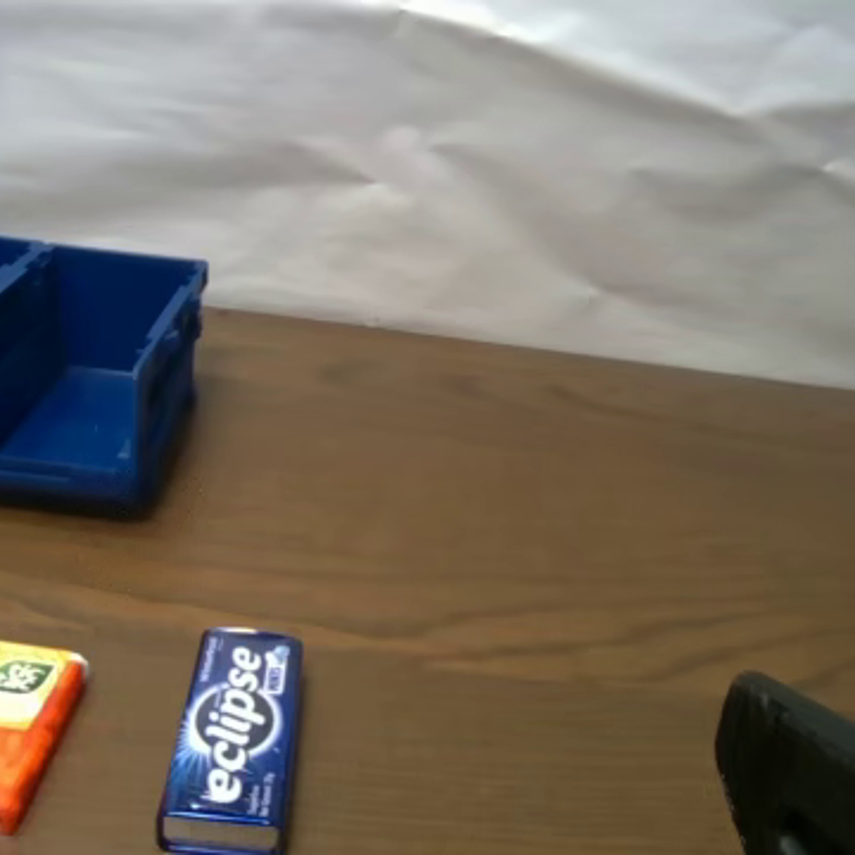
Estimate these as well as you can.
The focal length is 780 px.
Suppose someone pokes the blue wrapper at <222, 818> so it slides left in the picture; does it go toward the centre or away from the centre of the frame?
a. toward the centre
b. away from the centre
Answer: b
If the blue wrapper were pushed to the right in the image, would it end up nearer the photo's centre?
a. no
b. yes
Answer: b
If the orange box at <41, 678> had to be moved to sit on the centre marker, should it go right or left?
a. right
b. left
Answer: a
